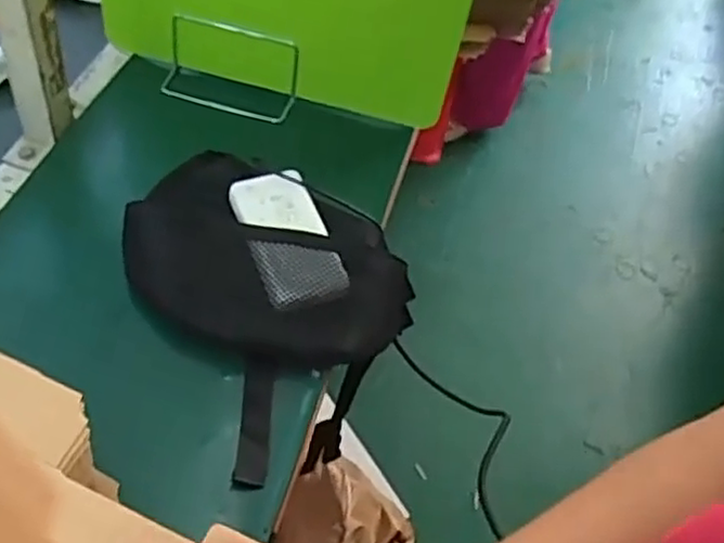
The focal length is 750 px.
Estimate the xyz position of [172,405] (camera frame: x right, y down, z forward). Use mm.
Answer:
(-154, 109, 601)

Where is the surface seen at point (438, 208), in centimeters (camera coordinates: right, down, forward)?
(17.8, -15.1, 179.2)

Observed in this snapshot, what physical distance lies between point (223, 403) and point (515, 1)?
0.59 metres

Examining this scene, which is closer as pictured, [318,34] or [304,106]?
[318,34]

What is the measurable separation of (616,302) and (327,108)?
107.9cm

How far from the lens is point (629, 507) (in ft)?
1.17

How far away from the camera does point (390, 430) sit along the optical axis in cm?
132.3

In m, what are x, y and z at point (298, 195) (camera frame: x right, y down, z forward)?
(-0.059, -0.071, 0.691)

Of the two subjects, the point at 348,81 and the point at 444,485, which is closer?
the point at 348,81

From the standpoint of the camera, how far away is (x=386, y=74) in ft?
2.38

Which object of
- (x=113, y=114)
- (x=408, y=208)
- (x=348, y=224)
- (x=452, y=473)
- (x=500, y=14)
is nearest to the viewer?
(x=348, y=224)

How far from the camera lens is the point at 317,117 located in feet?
2.74

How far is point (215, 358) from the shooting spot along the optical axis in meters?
0.62

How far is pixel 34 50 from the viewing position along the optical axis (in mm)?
667

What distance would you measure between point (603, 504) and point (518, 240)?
4.713 ft

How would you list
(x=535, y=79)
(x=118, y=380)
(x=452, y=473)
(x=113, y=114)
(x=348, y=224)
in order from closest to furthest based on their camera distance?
(x=118, y=380) → (x=348, y=224) → (x=113, y=114) → (x=452, y=473) → (x=535, y=79)

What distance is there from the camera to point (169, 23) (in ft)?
2.69

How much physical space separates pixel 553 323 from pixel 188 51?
3.620ft

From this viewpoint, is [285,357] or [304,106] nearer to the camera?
[285,357]

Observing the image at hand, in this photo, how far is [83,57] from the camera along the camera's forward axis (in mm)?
1030

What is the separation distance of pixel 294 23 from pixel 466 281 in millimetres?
1101

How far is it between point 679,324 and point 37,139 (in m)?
1.42

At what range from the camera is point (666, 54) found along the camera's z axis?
217.6cm
